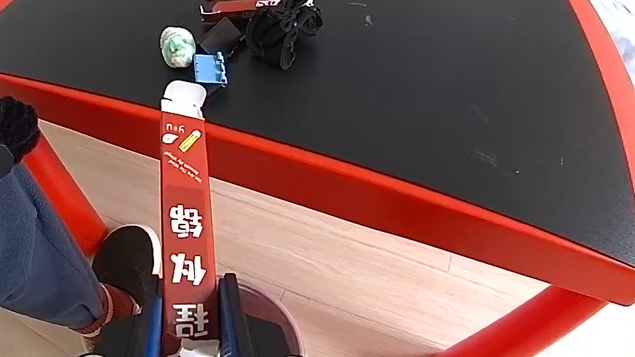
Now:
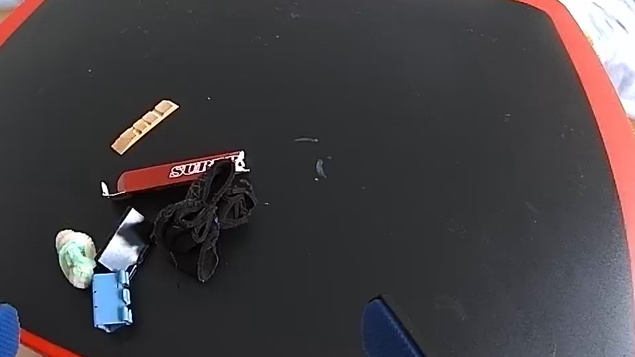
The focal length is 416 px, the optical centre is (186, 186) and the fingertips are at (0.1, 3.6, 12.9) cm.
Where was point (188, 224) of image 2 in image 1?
[279, 16]
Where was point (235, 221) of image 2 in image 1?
[309, 30]
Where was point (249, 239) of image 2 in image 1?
[318, 50]
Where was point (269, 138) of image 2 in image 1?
[329, 0]
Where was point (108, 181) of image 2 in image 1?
[204, 6]
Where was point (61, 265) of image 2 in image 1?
[164, 53]
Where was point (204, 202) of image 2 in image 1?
[288, 8]
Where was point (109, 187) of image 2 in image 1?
[205, 9]
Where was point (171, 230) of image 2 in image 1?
[262, 24]
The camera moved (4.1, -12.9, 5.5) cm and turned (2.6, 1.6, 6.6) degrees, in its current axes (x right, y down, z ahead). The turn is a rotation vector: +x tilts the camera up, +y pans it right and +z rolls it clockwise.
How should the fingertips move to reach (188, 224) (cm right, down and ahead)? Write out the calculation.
Match in image 1: (279, 16)
Lens distortion: too large to triangulate
Depth by eye ≈ 21.3 cm
Right of the camera = (x − centre x) × depth / focal length = (188 − 186) × 21.3 / 416 = 0.1 cm
Down from the camera = (y − centre y) × depth / focal length = (224 − 186) × 21.3 / 416 = 1.9 cm
Offset = (right, down, depth) − fingertips = (0.1, 1.9, 21.3) − (0.1, 3.6, 12.9) = (0.0, -1.7, 8.4) cm
Between the fingers? no
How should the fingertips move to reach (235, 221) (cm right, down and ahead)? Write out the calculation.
Match in image 1: (309, 30)
Lens distortion: too large to triangulate
Depth by eye ≈ 23.1 cm
Right of the camera = (x − centre x) × depth / focal length = (235 − 186) × 23.1 / 416 = 2.7 cm
Down from the camera = (y − centre y) × depth / focal length = (221 − 186) × 23.1 / 416 = 1.9 cm
Offset = (right, down, depth) − fingertips = (2.7, 1.9, 23.1) − (0.1, 3.6, 12.9) = (2.6, -1.7, 10.2) cm
Between the fingers? no
